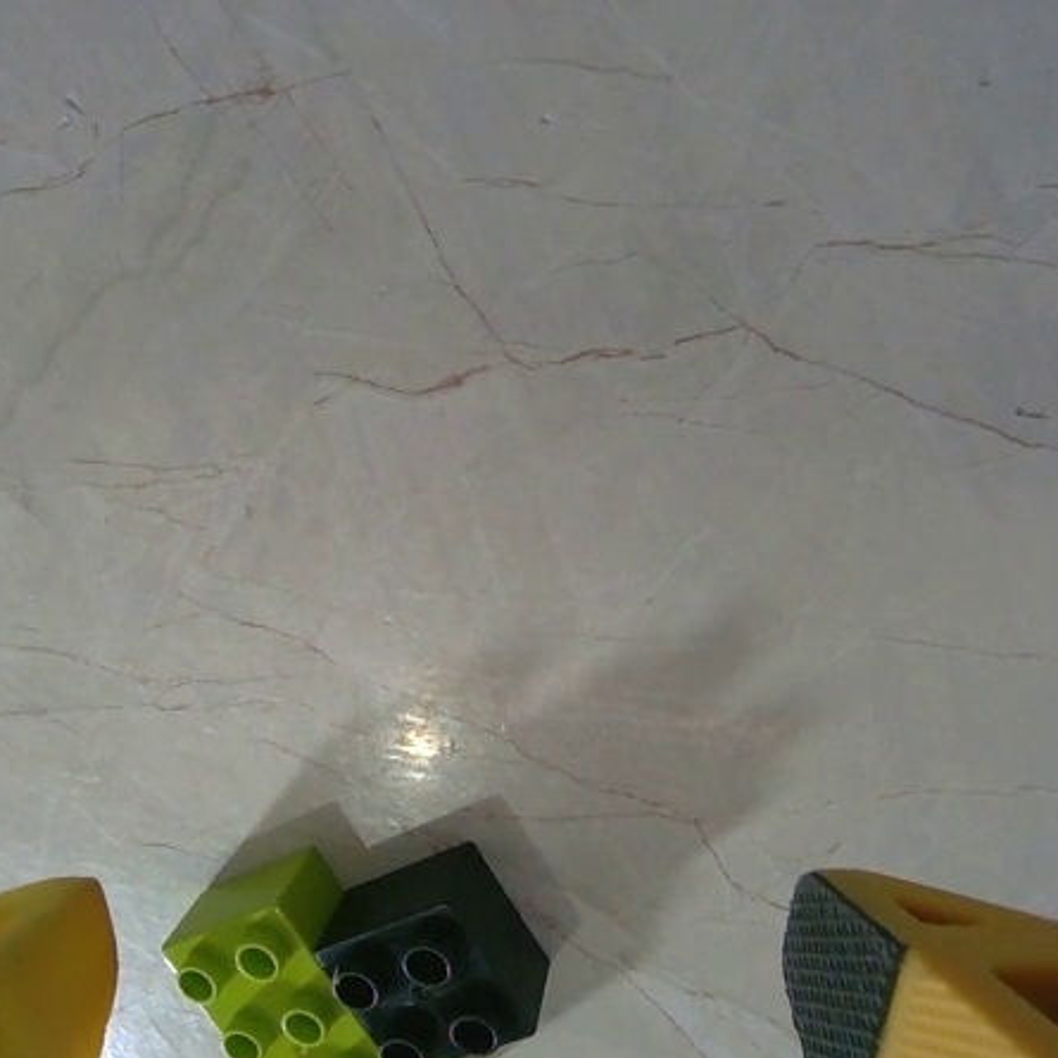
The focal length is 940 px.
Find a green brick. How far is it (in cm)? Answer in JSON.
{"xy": [238, 952], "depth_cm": 17.5}
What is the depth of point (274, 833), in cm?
19.3
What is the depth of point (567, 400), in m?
0.15
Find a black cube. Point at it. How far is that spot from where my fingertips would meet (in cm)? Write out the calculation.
Where the fingertips would meet: pixel (450, 926), depth ≈ 9.3 cm
Black cube: pixel (429, 952), depth ≈ 16.9 cm
Forward = object depth − fingertip depth = 16.9 − 9.3 = 7.6 cm
Right of the fingertips ≈ -0.3 cm
Down from the fingertips ≈ 3.3 cm
Total distance = √(forward² + right² + down²) = √(7.6² + (-0.3)² + 3.3²) = 8.3 cm
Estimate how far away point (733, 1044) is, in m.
0.18
